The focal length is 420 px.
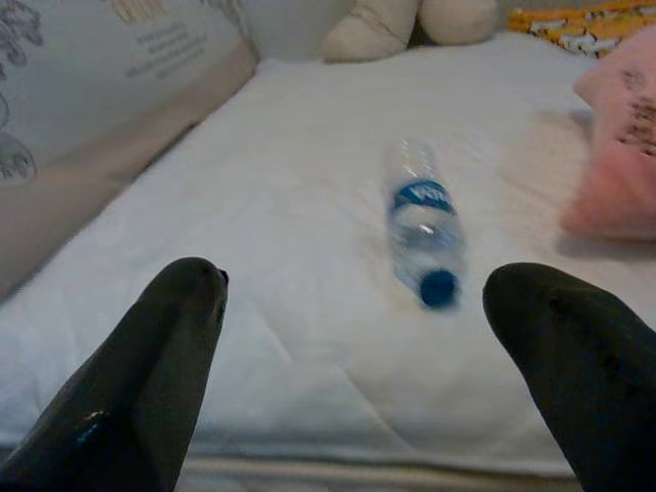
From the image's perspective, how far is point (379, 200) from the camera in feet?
1.521

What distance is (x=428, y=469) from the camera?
29.9cm

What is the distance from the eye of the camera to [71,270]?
42.5 centimetres

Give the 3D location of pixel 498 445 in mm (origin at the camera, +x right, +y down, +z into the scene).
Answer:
(117, 139, 283)

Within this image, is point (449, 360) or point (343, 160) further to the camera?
point (343, 160)

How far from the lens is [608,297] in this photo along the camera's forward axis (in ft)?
0.246

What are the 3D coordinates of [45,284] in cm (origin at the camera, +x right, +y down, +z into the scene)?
(-27.7, 4.1, 40.7)

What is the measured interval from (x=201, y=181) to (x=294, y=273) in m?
0.268

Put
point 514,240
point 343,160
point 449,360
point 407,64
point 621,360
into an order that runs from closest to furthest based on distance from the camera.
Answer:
point 621,360 → point 449,360 → point 514,240 → point 343,160 → point 407,64

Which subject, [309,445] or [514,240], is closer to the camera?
[309,445]

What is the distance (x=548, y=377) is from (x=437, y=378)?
0.228m

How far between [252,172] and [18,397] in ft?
1.175

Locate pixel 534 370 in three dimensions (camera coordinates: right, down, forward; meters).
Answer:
(0.042, 0.026, 0.085)

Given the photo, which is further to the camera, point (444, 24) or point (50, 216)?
point (444, 24)

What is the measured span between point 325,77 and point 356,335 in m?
0.828

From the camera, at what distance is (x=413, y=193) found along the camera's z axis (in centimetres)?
36.4

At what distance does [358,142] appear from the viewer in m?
0.618

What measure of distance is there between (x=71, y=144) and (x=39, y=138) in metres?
0.044

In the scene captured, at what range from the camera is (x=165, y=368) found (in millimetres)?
66

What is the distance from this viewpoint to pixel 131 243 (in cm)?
45.6

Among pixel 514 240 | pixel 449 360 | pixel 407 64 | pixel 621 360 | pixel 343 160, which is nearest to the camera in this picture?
pixel 621 360

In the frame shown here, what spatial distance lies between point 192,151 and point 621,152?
58.8 centimetres

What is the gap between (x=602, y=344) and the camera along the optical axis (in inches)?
2.59
